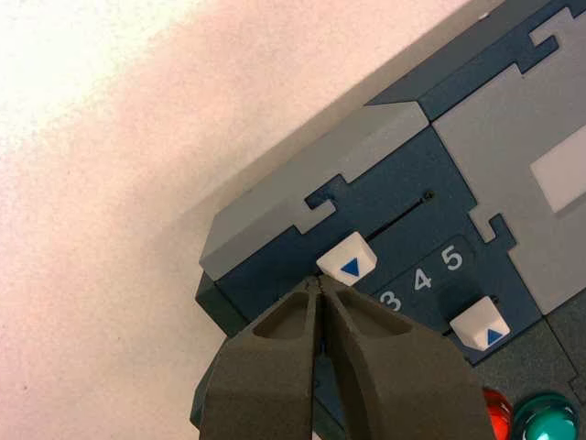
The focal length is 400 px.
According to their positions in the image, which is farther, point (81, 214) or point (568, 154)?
point (81, 214)

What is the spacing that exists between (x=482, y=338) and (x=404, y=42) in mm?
159

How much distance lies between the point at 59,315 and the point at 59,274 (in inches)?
1.05

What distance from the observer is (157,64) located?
20.8 cm

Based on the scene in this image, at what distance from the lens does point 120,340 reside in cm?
24.3

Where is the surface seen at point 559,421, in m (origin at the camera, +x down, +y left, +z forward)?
(0.089, -0.118, 0.173)

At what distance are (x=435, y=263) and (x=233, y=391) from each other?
11.0cm

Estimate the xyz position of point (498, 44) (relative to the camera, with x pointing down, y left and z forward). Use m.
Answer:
(-0.062, -0.073, 0.139)

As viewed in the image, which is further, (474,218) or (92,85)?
(92,85)

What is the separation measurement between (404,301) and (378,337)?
7.3 centimetres

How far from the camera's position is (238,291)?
15.0cm

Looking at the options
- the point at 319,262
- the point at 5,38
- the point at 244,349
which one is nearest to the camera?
the point at 244,349

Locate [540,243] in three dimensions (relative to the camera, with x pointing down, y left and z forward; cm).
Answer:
(0.9, -10.1, 16.0)

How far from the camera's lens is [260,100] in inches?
8.57

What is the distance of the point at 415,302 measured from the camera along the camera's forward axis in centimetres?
16.0

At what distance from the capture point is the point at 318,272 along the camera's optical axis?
0.15 m

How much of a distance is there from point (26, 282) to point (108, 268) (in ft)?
0.16

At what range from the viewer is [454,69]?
0.14 metres

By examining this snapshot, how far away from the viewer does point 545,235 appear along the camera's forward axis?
0.16 meters

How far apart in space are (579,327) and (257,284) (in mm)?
142

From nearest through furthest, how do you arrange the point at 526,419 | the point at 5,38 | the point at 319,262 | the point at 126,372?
the point at 319,262 < the point at 526,419 < the point at 5,38 < the point at 126,372

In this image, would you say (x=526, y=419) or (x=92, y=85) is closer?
(x=526, y=419)

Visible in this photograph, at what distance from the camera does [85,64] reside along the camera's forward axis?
0.671ft
